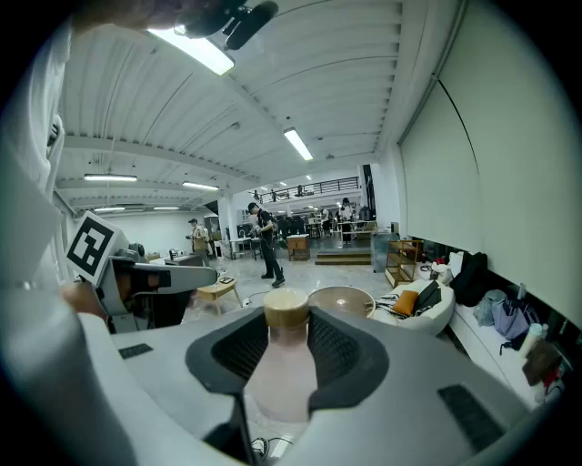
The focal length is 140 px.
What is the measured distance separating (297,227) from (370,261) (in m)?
2.648

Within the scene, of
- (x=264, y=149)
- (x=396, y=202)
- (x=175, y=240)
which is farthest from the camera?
(x=175, y=240)

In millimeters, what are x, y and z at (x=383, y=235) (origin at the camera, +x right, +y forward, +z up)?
(1760, 2360, 55)

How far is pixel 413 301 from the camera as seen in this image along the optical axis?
101.3 centimetres

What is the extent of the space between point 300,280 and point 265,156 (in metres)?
2.935

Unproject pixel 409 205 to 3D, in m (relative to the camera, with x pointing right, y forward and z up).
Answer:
(2.145, 2.019, 0.598)

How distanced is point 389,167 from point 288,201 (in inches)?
155.08

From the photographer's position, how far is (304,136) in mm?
2364

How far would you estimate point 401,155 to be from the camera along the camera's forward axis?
199.3cm

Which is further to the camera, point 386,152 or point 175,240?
point 175,240

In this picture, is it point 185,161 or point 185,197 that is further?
point 185,197

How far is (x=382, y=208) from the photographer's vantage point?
3391 mm

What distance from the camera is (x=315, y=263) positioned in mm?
3570

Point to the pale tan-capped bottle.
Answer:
(284, 364)

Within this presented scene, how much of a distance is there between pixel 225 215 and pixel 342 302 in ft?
17.097

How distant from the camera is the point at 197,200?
4.951m

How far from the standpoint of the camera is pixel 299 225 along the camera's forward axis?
4.816 metres

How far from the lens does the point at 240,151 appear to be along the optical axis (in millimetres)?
2582
